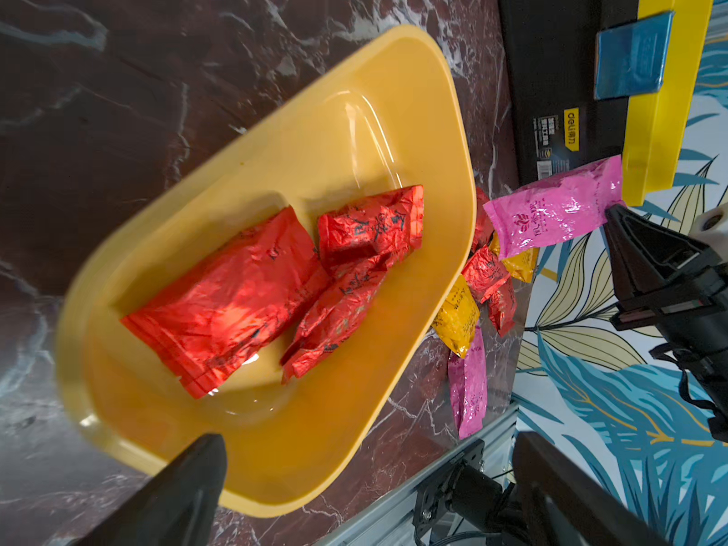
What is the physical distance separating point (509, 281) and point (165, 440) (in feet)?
1.48

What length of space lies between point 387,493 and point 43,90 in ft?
1.35

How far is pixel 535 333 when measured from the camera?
0.69 metres

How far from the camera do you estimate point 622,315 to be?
30.4cm

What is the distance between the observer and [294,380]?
0.22m

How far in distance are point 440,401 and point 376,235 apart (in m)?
0.28

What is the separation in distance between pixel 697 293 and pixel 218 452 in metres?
0.33

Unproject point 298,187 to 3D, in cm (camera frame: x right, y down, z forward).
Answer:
(-4.3, -5.2, 20.0)

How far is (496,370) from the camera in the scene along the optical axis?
1.824ft

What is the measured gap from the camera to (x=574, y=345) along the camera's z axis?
63.5cm

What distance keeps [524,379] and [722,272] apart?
1.718 feet

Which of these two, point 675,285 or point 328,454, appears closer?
point 328,454

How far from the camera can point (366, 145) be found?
237 mm

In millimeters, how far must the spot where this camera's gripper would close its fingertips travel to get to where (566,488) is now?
52

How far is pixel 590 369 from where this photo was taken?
24.09 inches

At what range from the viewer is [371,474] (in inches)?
12.65

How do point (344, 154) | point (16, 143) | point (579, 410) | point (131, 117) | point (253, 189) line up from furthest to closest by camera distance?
point (579, 410), point (344, 154), point (253, 189), point (131, 117), point (16, 143)

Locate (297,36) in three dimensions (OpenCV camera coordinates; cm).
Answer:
(-4.1, -13.6, 18.8)

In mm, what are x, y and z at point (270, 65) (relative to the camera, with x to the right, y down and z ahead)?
(-55, -113, 179)

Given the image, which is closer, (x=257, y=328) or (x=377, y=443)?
(x=257, y=328)

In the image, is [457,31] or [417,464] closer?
[457,31]

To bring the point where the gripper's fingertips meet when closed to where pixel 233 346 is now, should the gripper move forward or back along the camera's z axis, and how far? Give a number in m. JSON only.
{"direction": "forward", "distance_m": 0.067}

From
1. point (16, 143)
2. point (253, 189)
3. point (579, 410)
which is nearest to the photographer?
point (16, 143)

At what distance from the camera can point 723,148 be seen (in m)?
0.52

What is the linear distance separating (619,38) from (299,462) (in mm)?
451

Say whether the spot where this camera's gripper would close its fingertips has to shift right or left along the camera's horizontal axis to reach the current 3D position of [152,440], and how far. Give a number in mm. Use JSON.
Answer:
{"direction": "left", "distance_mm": 80}

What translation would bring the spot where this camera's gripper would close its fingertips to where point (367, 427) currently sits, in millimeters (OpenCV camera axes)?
(1, 40, 96)
